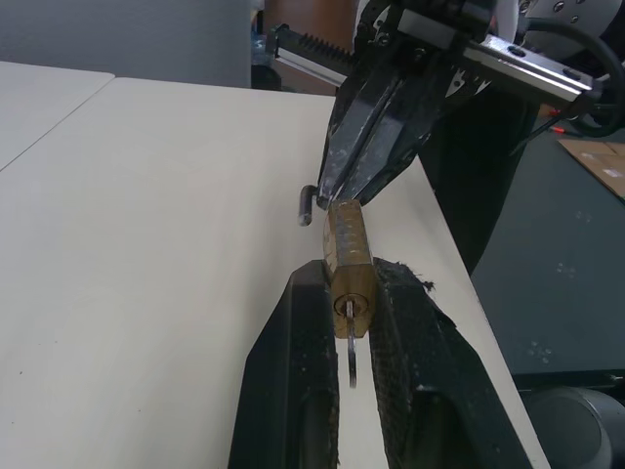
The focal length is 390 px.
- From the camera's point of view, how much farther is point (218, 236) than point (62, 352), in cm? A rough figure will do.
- 8 centimetres
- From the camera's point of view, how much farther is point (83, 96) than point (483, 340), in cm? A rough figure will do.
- 21 centimetres
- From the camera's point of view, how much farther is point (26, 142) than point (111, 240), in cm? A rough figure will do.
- 9 centimetres
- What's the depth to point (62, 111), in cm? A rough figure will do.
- 42 centimetres
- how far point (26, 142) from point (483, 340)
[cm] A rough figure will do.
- 43 centimetres
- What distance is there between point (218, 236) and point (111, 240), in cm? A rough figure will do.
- 7 centimetres
